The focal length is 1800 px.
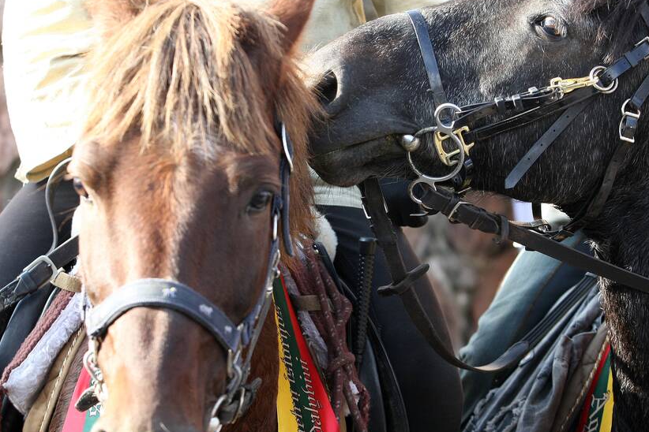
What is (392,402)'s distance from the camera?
490cm

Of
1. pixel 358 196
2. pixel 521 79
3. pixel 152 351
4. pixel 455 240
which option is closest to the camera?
pixel 152 351

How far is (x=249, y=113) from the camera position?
3227 millimetres

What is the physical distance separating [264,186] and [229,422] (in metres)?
0.46

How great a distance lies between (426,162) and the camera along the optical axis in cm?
423

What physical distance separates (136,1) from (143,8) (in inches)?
1.4

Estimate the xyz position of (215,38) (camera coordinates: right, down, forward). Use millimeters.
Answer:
(-196, -319, 3226)

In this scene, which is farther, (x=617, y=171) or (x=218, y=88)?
(x=617, y=171)

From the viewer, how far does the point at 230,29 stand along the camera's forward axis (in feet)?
10.7

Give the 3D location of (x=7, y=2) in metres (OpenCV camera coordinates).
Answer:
(-0.97, -0.66, 5.52)

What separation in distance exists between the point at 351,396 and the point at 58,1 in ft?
5.02

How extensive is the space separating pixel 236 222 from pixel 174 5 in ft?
1.53

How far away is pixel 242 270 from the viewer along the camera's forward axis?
3209 millimetres

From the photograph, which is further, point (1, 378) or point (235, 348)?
point (1, 378)

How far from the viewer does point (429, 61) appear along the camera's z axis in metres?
4.25

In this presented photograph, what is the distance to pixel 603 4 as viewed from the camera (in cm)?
420

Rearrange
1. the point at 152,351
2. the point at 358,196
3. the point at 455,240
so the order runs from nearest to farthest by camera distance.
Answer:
the point at 152,351, the point at 358,196, the point at 455,240

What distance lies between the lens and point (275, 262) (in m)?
3.41

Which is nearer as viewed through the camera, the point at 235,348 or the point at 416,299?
the point at 235,348

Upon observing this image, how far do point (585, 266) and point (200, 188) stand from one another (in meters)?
1.45

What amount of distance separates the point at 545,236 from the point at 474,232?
8053mm

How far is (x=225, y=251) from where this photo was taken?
3.14 m

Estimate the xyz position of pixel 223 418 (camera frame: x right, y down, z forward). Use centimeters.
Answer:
(-18, 36, 324)
